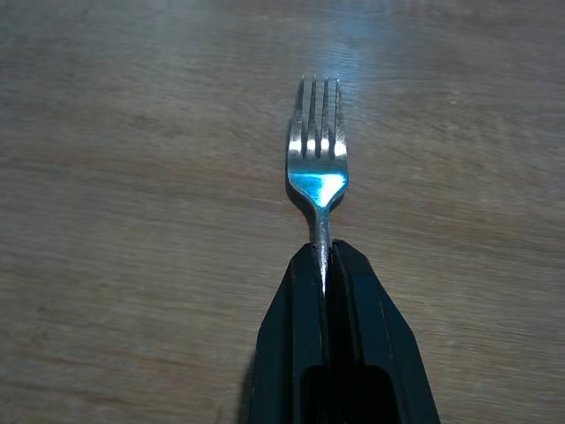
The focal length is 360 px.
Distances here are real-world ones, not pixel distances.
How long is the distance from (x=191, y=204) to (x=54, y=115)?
0.07m

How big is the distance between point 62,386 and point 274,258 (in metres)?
0.07

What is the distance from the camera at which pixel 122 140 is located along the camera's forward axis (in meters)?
0.13

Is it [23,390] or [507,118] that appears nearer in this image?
[23,390]

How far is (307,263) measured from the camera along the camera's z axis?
8.8 cm

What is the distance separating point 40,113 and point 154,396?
0.11 m

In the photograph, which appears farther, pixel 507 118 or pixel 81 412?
pixel 507 118

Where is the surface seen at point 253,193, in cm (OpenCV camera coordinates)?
(-1.2, -0.5, 13.1)

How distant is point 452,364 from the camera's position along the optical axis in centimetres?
10.1

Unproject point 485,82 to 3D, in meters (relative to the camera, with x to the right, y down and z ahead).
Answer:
(0.091, -0.057, 0.166)

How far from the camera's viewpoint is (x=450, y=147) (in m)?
0.14

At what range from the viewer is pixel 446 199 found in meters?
0.13

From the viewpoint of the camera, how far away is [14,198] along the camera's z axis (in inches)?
4.74

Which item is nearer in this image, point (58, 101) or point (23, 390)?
point (23, 390)

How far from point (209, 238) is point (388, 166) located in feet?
0.23

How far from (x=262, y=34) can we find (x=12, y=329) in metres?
0.15

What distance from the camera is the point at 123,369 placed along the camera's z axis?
95 mm

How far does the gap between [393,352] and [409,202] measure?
7.2cm

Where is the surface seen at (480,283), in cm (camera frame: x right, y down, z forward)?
(6.2, 2.4, 11.5)

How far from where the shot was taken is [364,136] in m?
0.14

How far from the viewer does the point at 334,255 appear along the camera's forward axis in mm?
93
